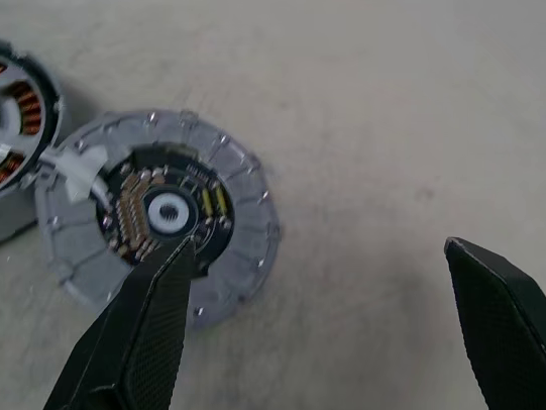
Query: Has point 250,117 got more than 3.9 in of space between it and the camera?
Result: yes
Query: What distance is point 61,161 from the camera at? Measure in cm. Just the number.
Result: 12.4
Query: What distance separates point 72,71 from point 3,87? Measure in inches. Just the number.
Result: 1.5
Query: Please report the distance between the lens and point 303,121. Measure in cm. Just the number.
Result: 17.4
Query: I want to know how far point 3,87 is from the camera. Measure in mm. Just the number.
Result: 132
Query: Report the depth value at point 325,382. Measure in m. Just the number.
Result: 0.129
